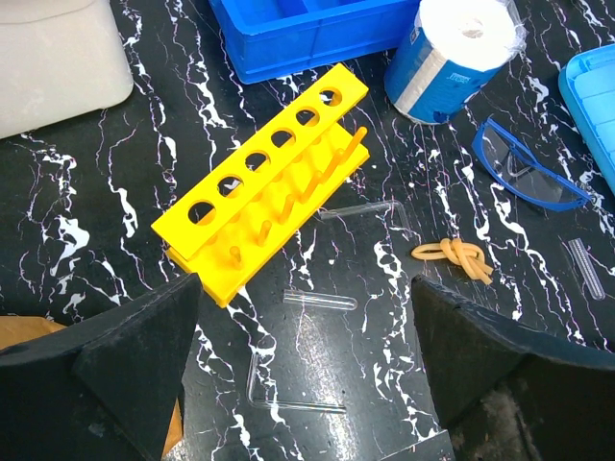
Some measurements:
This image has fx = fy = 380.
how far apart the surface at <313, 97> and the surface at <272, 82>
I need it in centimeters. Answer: about 12.6cm
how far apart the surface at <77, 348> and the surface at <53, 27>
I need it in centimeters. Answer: about 31.0cm
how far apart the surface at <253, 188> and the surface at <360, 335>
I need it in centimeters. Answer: about 18.7cm
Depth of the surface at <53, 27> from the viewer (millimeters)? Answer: about 280mm
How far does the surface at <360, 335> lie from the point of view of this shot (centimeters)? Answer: about 38.2cm
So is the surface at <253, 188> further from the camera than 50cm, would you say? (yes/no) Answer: no
